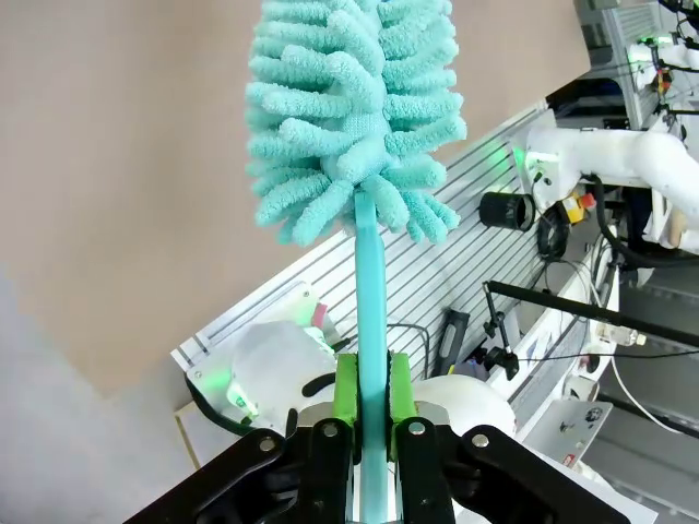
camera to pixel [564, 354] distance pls around 98.3 cm
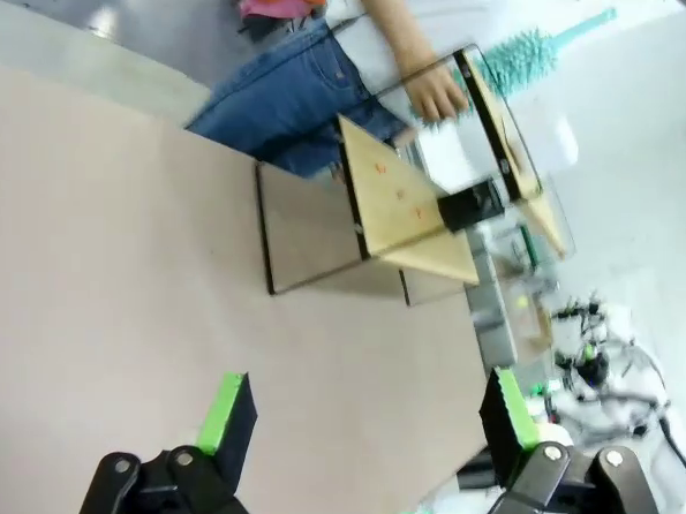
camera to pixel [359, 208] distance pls around 48.5 cm
